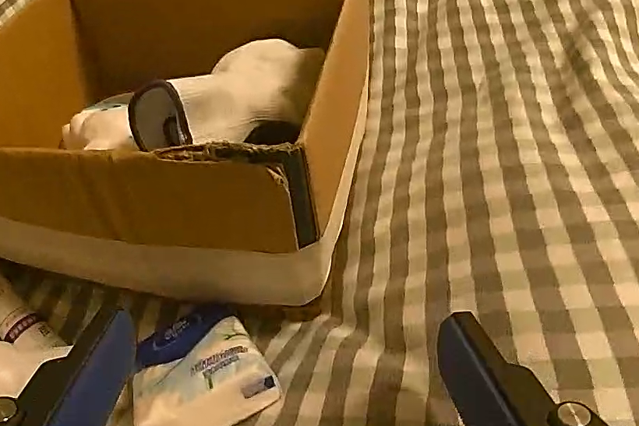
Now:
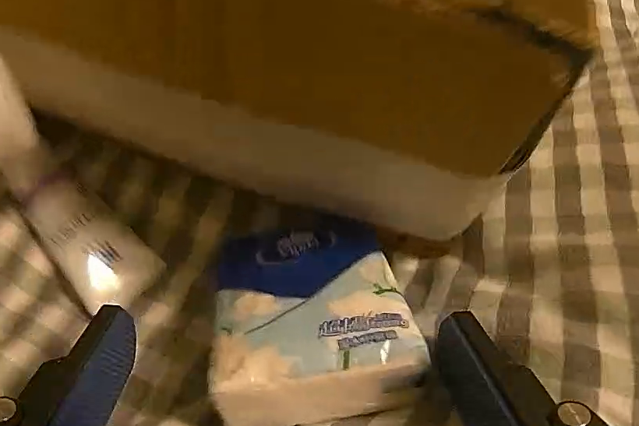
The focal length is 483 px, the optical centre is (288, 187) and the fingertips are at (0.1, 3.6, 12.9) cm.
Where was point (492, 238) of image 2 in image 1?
[347, 296]
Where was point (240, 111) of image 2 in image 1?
[127, 243]
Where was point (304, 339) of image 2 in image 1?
[184, 379]
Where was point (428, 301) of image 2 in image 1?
[297, 347]
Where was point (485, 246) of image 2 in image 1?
[343, 303]
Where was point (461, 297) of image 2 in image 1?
[319, 343]
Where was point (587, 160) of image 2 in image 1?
[415, 217]
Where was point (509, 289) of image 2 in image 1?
[353, 332]
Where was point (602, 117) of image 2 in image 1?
[432, 176]
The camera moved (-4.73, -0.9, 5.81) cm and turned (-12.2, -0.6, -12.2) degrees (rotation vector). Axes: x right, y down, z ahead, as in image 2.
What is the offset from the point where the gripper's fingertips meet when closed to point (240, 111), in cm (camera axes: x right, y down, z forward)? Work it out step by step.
Same point in image 1: (127, 243)
Lens distortion: too large to triangulate
Depth by eye ≈ 13.1 cm
Right of the camera = (x - centre x) × depth / focal length = (240 - 288) × 13.1 / 483 = -1.3 cm
Down from the camera = (y - centre y) × depth / focal length = (111 - 187) × 13.1 / 483 = -2.1 cm
From the fingertips = (right, down, depth) - fingertips = (-1.3, -2.1, 13.1) - (0.1, 3.6, 12.9) = (-1.4, -5.7, 0.2) cm
Would closing now pinch that exact spot? no
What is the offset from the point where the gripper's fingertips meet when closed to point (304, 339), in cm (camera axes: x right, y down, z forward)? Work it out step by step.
Same point in image 1: (184, 379)
Lens distortion: too large to triangulate
Depth by eye ≈ 11.3 cm
Right of the camera = (x - centre x) × depth / focal length = (304 - 288) × 11.3 / 483 = 0.4 cm
Down from the camera = (y - centre y) × depth / focal length = (339 - 187) × 11.3 / 483 = 3.6 cm
From the fingertips = (right, down, depth) - fingertips = (0.4, 3.6, 11.3) - (0.1, 3.6, 12.9) = (0.3, 0.0, -1.6) cm
Would closing now pinch that exact spot? yes
